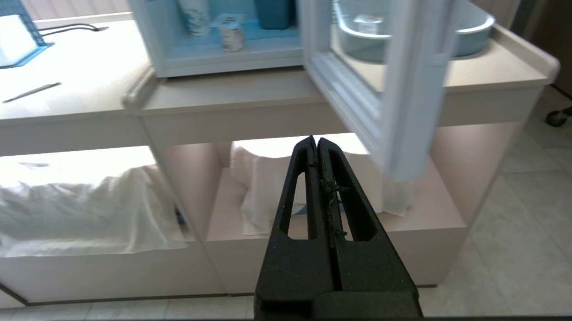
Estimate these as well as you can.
the spot at [130, 192] camera range	0.936m
viewer distance to the cup located at [230, 35]	0.642m
the spot at [453, 244] camera distance	0.970m
spatial distance the door located at [411, 89] to the cup located at [230, 35]	0.463m
est. distance the spot at [130, 192] to the spot at [365, 142]	0.798m
lens-to-spot at [48, 313] distance	1.233m
Euclidean the spot at [362, 57]–the spot at [48, 313]	1.536m
